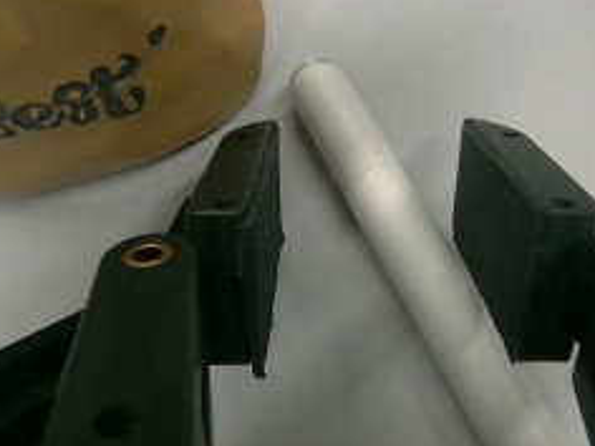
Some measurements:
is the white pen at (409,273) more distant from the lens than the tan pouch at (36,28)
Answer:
yes
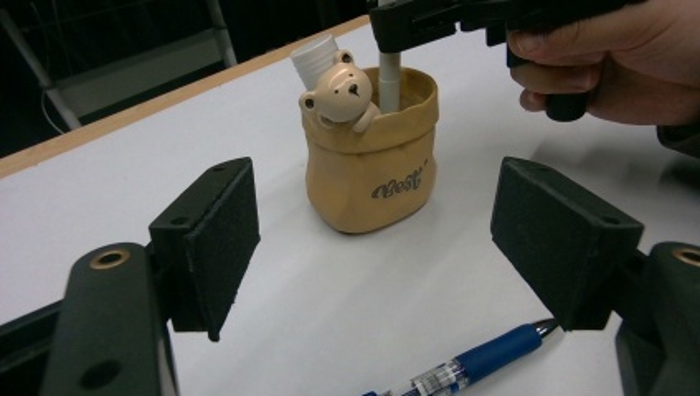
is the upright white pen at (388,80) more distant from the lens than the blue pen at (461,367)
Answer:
yes
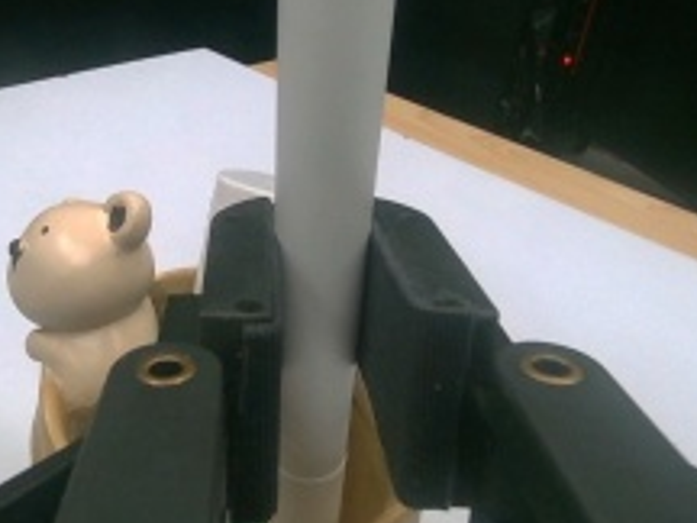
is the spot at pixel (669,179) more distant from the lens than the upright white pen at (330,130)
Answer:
yes
